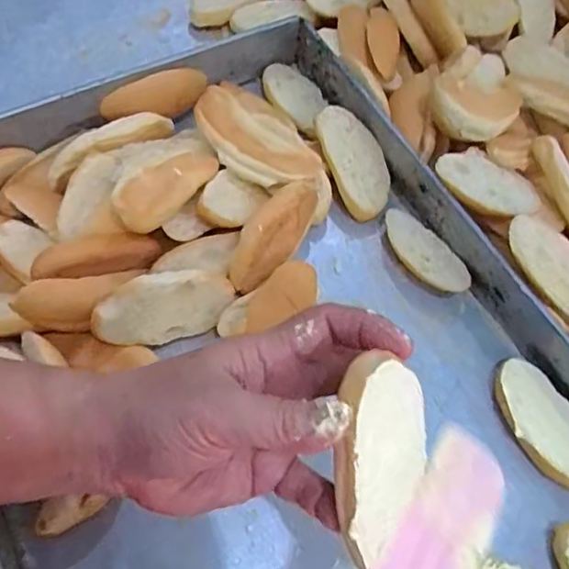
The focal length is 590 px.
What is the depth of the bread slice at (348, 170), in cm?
46.7
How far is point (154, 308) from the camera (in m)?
0.381
